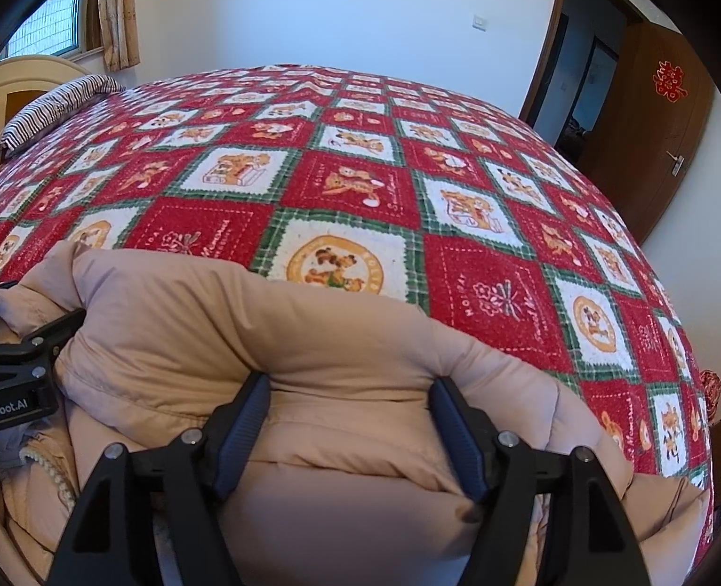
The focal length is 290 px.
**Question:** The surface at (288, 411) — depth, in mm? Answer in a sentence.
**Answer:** Along the camera's viewing axis, the surface at (288, 411) is 95 millimeters out.

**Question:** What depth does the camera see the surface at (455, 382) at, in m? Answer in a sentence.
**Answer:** From the viewpoint of this photo, the surface at (455, 382) is 0.107 meters away.

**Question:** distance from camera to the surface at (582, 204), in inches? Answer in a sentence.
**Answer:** The distance between the lens and the surface at (582, 204) is 12.2 inches.

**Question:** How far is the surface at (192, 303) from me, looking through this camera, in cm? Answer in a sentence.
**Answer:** From the viewpoint of this photo, the surface at (192, 303) is 9.5 centimeters away.

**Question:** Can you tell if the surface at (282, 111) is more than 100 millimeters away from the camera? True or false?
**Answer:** true

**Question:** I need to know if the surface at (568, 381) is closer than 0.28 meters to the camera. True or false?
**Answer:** true

